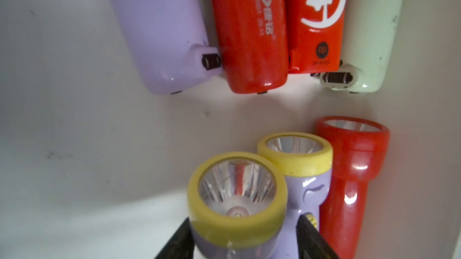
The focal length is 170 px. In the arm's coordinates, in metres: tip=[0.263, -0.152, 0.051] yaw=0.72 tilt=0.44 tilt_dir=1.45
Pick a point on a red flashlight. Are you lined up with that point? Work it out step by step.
Red flashlight: at (358, 138)
Going straight down, the gripper lands at: (245, 222)
Error right in the picture ≈ 0.070 m
Error up in the picture ≈ 0.039 m
Picture right, in the arm's axes = (cos(yaw), sin(yaw)) = (cos(0.72), sin(0.72)) = (0.752, 0.659)
Picture up, in the arm's axes = (-sin(yaw), cos(yaw)) = (-0.659, 0.752)
Move = error right · picture right + error up · picture up = 0.070 · (0.752, 0.659) + 0.039 · (-0.659, 0.752) = (0.027, 0.075) m
Goal = tip + move = (0.263, -0.152) + (0.027, 0.075) = (0.290, -0.077) m
Distance to move = √(0.027² + 0.075²) = 0.080 m
Lined up (within 0.02 m)? 0.080 ≥ 0.02, so no
